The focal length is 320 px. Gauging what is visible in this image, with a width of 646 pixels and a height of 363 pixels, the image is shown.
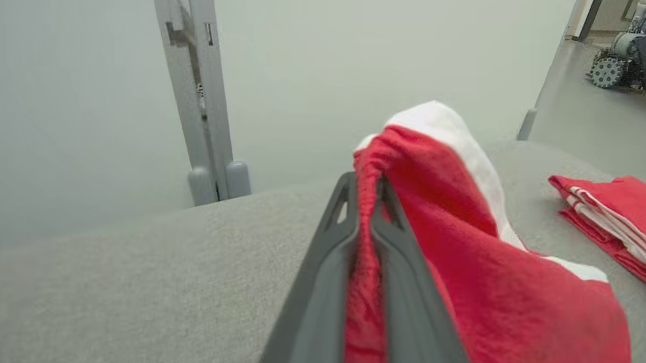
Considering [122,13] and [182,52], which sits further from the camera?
[182,52]

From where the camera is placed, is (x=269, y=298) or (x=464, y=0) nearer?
(x=269, y=298)

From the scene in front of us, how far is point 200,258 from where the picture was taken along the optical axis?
0.969 ft

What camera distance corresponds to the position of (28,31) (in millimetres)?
433

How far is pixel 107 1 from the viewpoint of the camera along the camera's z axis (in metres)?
0.445

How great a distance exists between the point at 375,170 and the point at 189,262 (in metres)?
0.245

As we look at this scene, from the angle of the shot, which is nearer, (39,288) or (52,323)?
(52,323)

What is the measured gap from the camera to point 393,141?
0.337 ft

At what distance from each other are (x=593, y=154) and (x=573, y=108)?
0.625 meters

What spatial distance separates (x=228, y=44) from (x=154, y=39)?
10.7 cm

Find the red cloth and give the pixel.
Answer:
(521, 307)

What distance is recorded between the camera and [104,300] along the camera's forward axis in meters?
0.259

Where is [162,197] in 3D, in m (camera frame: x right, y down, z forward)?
(-0.307, 0.030, 0.646)

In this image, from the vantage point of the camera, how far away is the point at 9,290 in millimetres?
268

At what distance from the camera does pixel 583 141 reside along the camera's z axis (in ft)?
4.493

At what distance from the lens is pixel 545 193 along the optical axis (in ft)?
1.274

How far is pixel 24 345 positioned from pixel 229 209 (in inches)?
7.43

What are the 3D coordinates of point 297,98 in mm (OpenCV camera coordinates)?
(-48, -164, 633)
